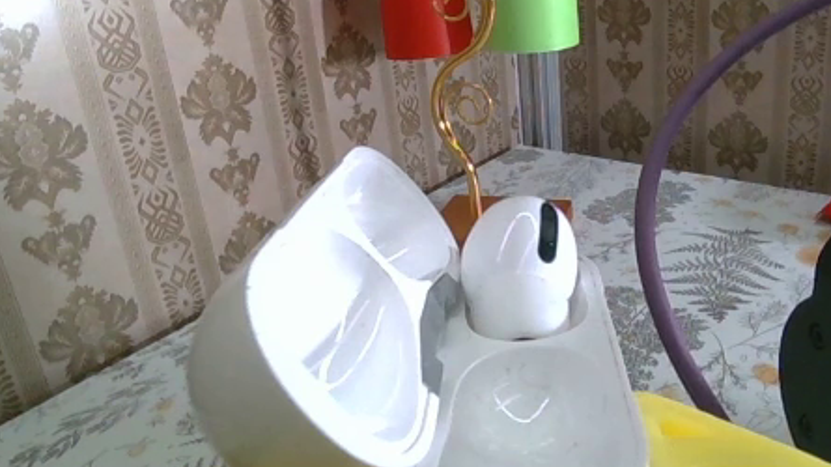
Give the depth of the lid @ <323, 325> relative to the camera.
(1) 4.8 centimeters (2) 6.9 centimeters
2
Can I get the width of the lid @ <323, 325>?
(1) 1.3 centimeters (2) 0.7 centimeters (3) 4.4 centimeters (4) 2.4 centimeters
4
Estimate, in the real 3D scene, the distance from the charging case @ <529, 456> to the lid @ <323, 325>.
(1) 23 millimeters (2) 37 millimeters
1
